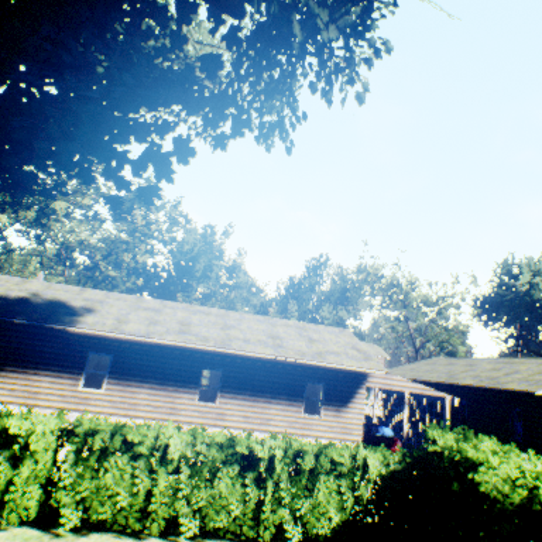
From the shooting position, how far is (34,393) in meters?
21.1

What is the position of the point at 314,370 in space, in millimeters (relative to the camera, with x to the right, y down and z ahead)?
(2214, 4718, 23208)

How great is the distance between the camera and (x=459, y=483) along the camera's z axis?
33.3 ft

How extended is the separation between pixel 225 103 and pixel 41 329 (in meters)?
15.1

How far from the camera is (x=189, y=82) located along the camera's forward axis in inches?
471

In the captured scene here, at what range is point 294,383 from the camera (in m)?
23.0

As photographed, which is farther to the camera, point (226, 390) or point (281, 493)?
point (226, 390)

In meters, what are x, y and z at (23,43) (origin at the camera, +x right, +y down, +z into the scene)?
(-5.84, -5.41, 10.43)

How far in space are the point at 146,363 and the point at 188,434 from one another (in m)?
10.1

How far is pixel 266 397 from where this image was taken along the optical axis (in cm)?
2265

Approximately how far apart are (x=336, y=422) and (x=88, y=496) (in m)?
13.9

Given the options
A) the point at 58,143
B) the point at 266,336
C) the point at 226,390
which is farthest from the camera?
the point at 266,336

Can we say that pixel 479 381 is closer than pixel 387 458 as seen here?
No

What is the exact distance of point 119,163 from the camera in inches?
495

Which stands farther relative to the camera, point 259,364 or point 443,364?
point 443,364

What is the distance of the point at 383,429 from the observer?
27408mm

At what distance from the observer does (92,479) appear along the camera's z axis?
1167 centimetres

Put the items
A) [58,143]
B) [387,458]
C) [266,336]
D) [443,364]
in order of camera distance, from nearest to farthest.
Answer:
[58,143], [387,458], [266,336], [443,364]

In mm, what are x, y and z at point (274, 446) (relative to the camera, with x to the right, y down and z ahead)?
(154, 4331, 12349)

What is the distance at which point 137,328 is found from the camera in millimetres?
21808

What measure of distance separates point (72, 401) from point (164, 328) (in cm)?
465

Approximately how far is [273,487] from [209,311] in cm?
1578

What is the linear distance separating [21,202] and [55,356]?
2011 centimetres
